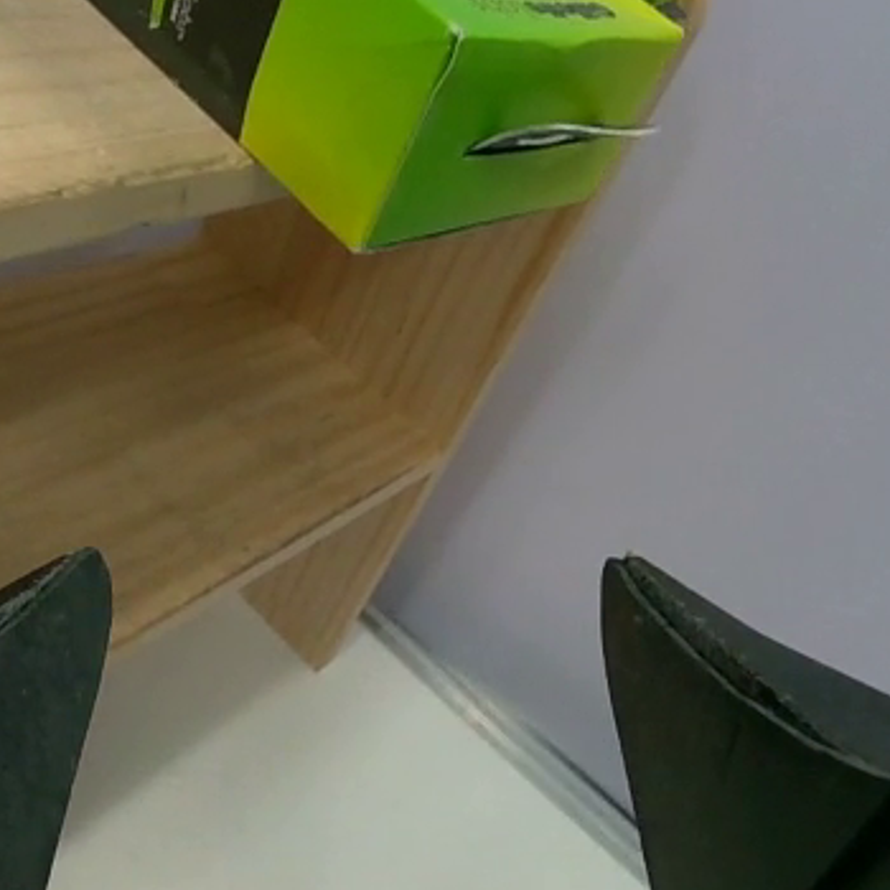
Along the gripper's pointing direction, the box at (428,64) lies ahead of the fingertips by 10.4 centimetres.
Relative to the gripper, the box at (428,64) is on the right.
